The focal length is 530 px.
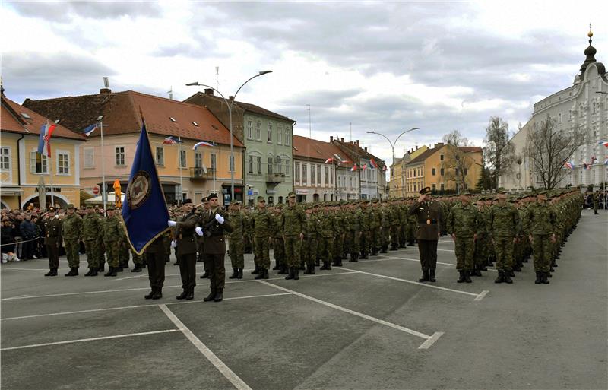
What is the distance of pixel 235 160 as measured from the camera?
2098 inches

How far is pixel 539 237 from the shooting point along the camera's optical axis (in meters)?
11.6

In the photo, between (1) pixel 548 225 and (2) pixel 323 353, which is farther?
(1) pixel 548 225

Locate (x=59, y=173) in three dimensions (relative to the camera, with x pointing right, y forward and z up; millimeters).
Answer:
(-16326, 35500, 1422)

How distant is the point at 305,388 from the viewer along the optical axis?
5145mm

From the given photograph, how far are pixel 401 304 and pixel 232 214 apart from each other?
6.06 m

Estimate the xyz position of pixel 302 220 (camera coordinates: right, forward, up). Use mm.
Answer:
(-27, 12789, -604)

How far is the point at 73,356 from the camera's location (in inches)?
248

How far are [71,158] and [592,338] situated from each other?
35.9 m

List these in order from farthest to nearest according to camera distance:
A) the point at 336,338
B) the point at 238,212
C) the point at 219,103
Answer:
the point at 219,103 > the point at 238,212 > the point at 336,338

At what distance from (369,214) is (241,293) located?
7667 millimetres

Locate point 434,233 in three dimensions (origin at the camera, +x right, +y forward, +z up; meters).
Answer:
(2.88, 11.76, -0.86)

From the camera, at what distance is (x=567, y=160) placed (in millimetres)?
68625

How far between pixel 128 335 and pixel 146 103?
41211 mm

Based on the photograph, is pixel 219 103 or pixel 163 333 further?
pixel 219 103

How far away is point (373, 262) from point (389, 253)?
308 cm

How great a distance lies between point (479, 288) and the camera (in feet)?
35.5

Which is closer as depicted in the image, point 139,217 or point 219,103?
point 139,217

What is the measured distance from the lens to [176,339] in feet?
23.1

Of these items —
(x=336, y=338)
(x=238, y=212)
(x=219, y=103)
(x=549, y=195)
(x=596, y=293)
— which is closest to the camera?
(x=336, y=338)

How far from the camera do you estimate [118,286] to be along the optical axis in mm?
12078

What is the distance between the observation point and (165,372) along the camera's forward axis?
223 inches

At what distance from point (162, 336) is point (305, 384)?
2743 millimetres
